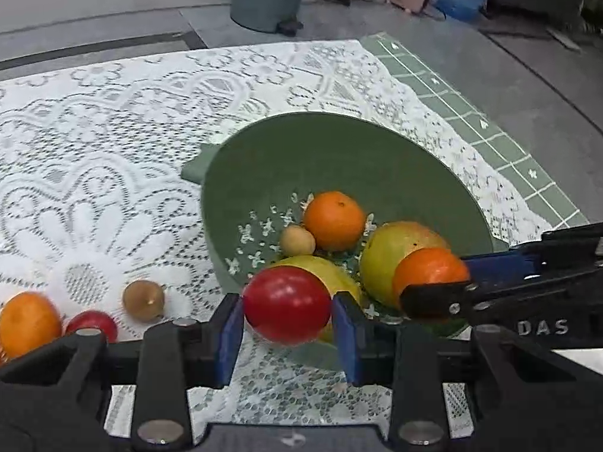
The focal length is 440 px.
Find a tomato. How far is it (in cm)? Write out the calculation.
Position in the image: (284, 300)
Edges: (286, 266), (286, 345)
Size in the image = 345 − 266 = 79 px
Real size ≈ 2.8 cm
Distance from the camera = focal length × real size ÷ size in the image = 440 × 2.8 ÷ 79 = 15.6 cm
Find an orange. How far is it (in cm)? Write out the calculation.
Position in the image: (334, 217)
Edges: (309, 203), (358, 240)
Size in the image = √((358 − 309)² + (240 − 203)²) = 61 px
Real size ≈ 4.6 cm
Distance from the camera = focal length × real size ÷ size in the image = 440 × 4.6 ÷ 61 = 33.2 cm
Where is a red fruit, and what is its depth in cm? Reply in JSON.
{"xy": [90, 316], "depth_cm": 24.0}
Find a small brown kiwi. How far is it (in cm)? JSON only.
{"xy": [142, 298], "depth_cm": 26.3}
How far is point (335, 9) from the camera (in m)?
1.812
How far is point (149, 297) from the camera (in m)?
0.265
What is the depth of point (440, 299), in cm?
20.2
